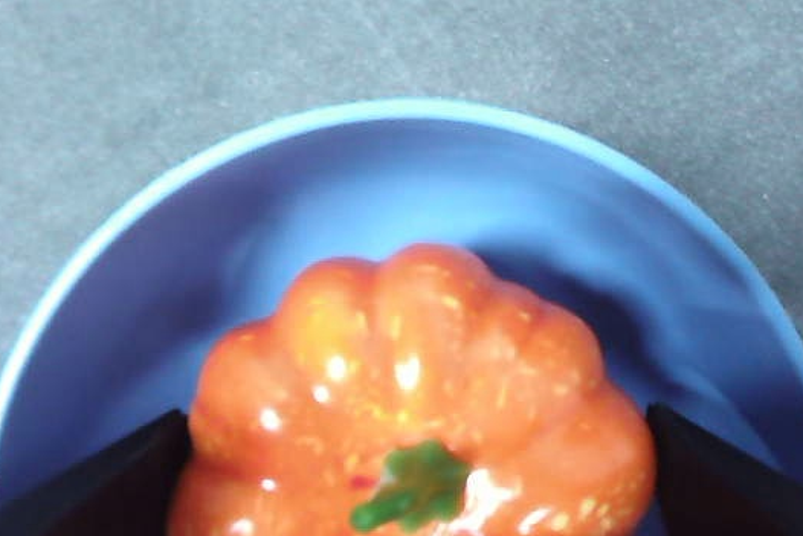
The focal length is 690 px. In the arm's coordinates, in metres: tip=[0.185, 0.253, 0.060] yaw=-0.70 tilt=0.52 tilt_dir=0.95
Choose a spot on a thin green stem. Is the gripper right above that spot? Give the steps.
Thin green stem: at (409, 486)
Going straight down, the gripper lands at: (422, 430)
Error right in the image ≈ 0.000 m
Error up in the image ≈ -0.004 m
Image right, in the arm's axes = (cos(yaw), sin(yaw)) = (cos(-0.70), sin(-0.70)) = (0.765, -0.644)
Image up, in the arm's axes = (-sin(yaw), cos(yaw)) = (0.644, 0.765)
Move = error right · image right + error up · image up = 0.000 · (0.765, -0.644) + (-0.004) · (0.644, 0.765) = (-0.003, -0.003) m
Goal = tip + move = (0.185, 0.253) + (-0.003, -0.003) = (0.182, 0.250) m
Distance to move = √((-0.003)² + (-0.003)²) = 0.004 m
Lined up (within 0.02 m)? 0.004 < 0.02, so yes
